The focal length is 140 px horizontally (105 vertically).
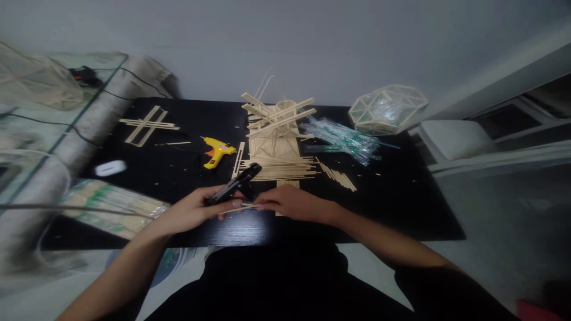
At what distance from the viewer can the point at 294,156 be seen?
0.430 m

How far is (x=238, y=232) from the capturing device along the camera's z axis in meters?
0.502

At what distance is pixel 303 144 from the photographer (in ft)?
1.511

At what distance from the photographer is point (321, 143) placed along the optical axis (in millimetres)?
470

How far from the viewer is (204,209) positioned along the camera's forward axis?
221 millimetres

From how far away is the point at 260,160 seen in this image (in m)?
0.415

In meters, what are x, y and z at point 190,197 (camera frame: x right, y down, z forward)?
(-0.145, 0.084, 0.233)

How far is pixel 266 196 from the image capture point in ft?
0.885

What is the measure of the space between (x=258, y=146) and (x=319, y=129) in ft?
0.700

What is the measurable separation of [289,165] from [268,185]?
0.097 metres

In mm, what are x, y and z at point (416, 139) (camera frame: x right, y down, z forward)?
(1260, -242, 1294)

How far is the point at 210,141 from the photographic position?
430mm

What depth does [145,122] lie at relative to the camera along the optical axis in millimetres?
421

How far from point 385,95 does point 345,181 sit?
1.052 ft

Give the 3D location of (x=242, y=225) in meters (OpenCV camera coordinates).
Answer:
(-0.131, 0.319, 0.515)
